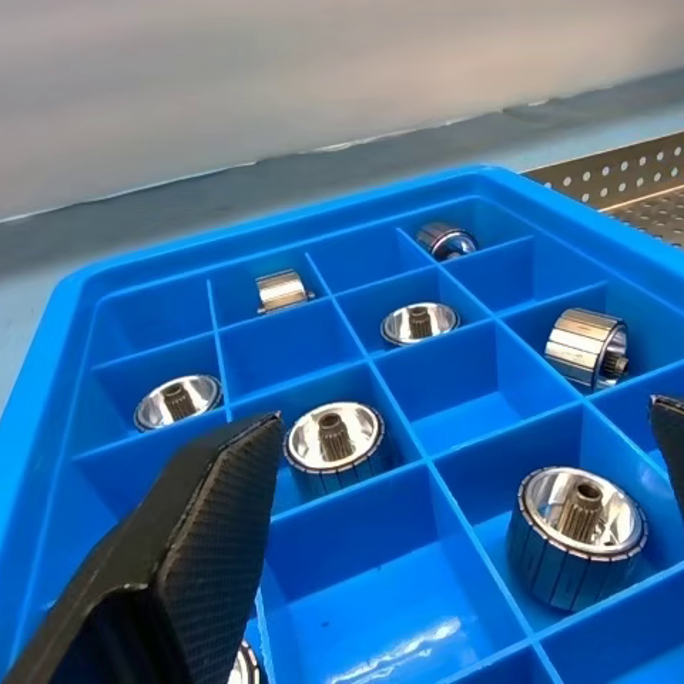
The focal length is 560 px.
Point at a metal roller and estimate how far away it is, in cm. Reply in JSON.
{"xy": [577, 533], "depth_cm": 15.8}
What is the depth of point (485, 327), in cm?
22.5
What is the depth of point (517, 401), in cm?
22.8
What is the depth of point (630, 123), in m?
0.56
